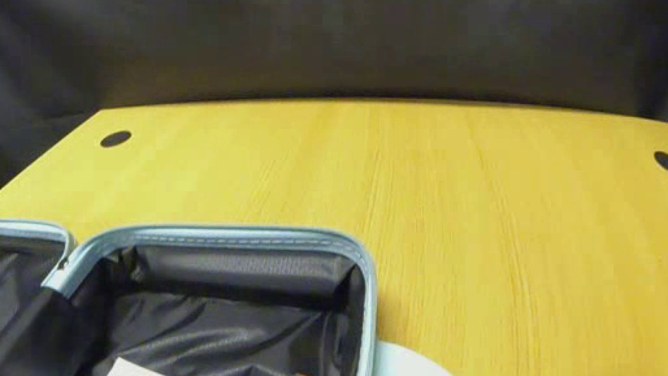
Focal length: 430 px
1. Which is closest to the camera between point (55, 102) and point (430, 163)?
point (430, 163)
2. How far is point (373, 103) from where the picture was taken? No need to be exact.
about 64 centimeters
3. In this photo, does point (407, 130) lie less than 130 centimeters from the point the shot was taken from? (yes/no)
yes
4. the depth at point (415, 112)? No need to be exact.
about 62 centimeters
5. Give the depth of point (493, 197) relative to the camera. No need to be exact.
about 45 centimeters
